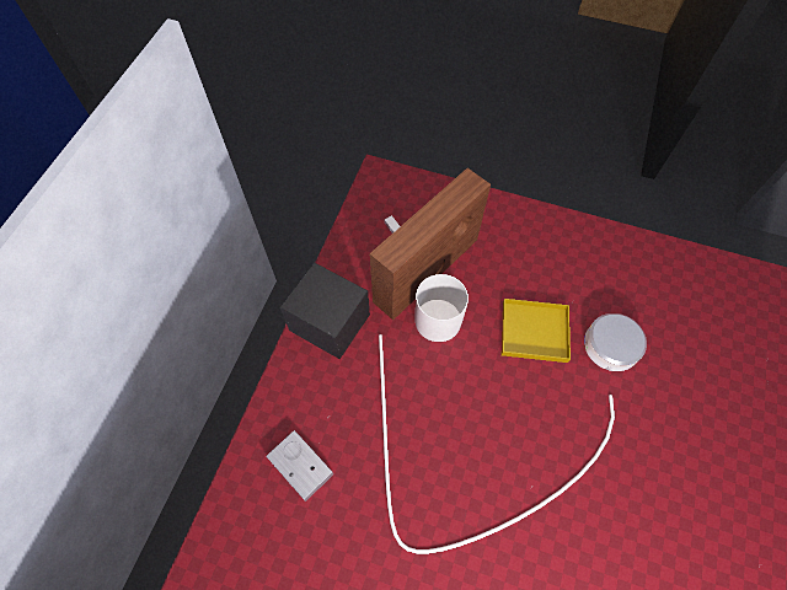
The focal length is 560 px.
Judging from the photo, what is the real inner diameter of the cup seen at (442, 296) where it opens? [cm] around 7.4 cm
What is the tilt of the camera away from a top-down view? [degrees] around 27 degrees
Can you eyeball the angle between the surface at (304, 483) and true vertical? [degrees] around 90 degrees
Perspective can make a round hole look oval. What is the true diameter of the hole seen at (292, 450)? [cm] around 2.6 cm
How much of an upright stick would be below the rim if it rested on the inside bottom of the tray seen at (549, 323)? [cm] around 1.3 cm
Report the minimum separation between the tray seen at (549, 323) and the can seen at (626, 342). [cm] around 2.4 cm
